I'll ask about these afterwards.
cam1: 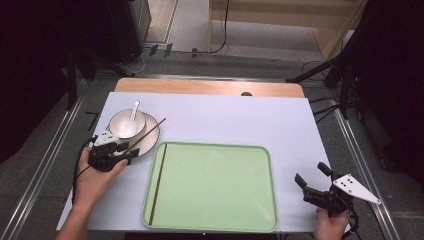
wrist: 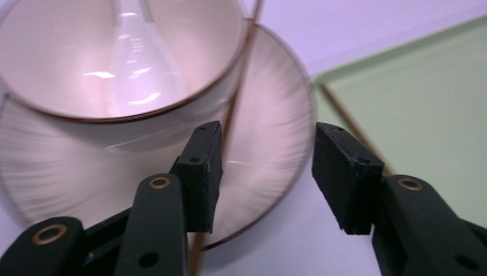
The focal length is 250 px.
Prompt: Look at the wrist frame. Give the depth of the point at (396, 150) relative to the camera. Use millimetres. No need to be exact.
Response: It's 175 millimetres away.

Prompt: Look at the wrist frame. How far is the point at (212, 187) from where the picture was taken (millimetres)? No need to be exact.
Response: I'd estimate 81 millimetres.

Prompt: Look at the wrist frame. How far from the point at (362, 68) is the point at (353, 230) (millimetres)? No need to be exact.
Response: It comes to 170 millimetres.

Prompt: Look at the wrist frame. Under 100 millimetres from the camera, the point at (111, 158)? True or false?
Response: False

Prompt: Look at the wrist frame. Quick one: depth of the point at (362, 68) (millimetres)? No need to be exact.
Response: Estimated at 207 millimetres.

